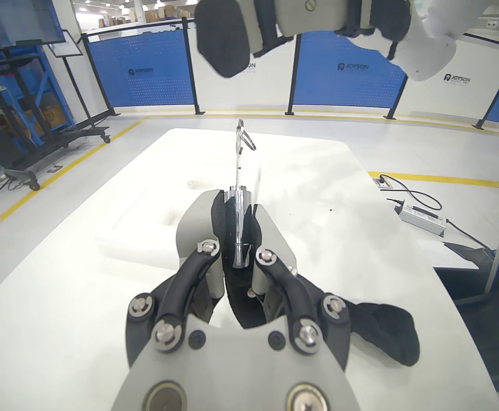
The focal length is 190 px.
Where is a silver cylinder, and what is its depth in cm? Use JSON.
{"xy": [241, 196], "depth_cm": 12.1}
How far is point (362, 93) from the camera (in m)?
2.437
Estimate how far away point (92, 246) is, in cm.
27.2
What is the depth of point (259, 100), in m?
2.763
